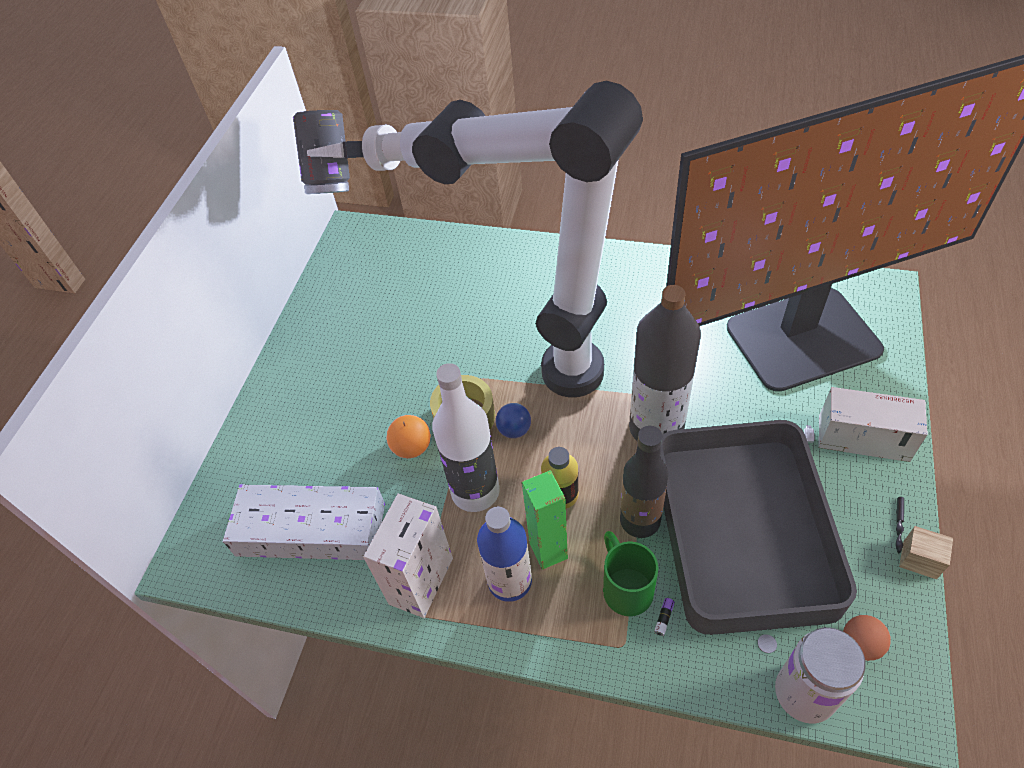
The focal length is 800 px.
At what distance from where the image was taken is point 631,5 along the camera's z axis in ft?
10.891

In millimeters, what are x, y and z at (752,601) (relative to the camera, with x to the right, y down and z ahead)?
(331, 300, 1101)

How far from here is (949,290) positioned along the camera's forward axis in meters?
2.289

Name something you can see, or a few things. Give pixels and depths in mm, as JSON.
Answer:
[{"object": "mug", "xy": [628, 574], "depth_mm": 1134}]

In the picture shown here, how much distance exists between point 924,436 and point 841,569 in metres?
0.244

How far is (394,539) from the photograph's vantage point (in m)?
1.017

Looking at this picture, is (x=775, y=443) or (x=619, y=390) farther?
(x=619, y=390)

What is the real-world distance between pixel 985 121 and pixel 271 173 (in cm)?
110.3

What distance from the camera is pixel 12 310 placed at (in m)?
2.527

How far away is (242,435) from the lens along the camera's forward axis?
4.379 ft

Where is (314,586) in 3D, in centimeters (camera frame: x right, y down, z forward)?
(-28.8, 29.5, 116.5)

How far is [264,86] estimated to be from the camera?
133.1 cm

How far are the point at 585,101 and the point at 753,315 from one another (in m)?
0.615

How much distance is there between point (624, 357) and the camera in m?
1.371

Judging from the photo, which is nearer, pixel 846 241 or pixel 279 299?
pixel 846 241

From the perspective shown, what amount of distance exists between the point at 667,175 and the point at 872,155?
1664mm

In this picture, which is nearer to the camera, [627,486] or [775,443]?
[627,486]

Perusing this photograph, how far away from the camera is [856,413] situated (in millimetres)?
1179
